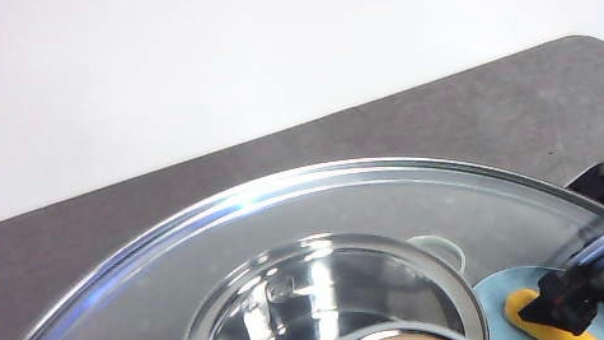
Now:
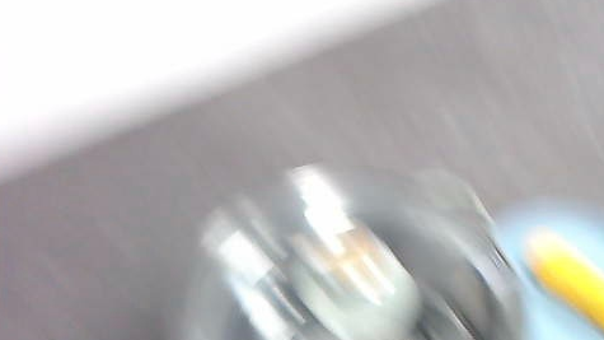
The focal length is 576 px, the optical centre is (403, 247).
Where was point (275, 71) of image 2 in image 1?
[284, 125]
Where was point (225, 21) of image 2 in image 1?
[242, 78]
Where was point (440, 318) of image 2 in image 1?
out of view
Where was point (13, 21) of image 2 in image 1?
[53, 70]
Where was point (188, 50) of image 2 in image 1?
[207, 103]
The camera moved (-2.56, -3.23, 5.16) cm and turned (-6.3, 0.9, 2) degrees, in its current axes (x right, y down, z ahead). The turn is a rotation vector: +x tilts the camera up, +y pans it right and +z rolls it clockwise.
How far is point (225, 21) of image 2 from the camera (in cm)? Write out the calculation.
Same point in image 1: (242, 78)
Lens distortion: small
Without the rotation = (242, 78) rotated by (6.3, -0.9, -2) degrees = (218, 12)
Parallax in y = 12 - 21 = -9 px, too small to triangulate
Depth: about 76.4 cm
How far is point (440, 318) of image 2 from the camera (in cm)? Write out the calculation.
Same point in image 1: out of view, so can't triangulate
Depth: about 51.4 cm
